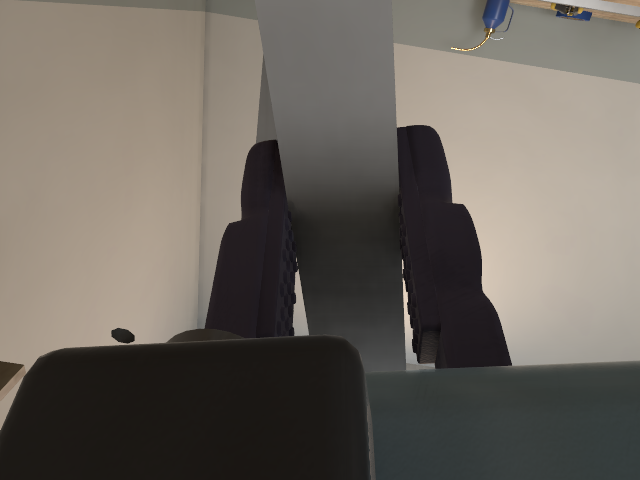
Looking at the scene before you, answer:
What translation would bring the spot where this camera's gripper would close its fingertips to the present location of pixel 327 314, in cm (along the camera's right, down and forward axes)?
(0.8, 4.0, -0.4)

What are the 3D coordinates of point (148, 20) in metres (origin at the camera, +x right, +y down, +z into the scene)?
(-0.487, -0.623, 1.242)

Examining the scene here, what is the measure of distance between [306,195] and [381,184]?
17mm

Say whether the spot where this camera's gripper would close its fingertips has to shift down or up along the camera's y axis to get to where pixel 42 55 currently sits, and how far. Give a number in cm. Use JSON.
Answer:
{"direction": "up", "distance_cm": 32.6}

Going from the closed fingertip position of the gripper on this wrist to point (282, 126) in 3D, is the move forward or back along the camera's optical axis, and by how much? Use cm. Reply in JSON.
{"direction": "back", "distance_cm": 2.5}

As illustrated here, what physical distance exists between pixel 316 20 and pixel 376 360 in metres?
0.084

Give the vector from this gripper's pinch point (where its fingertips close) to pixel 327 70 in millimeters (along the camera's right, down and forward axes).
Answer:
(7, -12, -31)

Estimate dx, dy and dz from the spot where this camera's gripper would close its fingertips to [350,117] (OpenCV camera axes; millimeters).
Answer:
(12, -4, -27)

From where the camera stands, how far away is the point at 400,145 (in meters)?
0.103

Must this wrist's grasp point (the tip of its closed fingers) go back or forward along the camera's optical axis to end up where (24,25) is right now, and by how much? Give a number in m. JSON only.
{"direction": "forward", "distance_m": 0.649}

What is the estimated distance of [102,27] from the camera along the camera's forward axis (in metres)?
1.013

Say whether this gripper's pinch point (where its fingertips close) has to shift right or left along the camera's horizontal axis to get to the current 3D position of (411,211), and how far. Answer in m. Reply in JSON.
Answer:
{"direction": "right", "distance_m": 0.025}

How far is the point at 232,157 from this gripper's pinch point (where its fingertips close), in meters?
1.942

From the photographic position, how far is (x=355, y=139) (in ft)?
0.300

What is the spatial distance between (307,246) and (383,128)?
3.2cm

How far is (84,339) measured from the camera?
116.1 cm

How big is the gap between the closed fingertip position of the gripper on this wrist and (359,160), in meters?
0.028

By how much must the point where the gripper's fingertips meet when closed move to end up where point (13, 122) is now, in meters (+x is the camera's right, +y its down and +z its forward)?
(-0.538, -0.187, 0.659)

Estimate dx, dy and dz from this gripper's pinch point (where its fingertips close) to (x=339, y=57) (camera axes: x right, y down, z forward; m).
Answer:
(0.010, -0.014, -0.032)

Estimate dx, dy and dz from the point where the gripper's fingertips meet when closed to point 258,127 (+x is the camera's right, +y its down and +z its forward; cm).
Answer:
(-2.7, -3.8, 11.3)
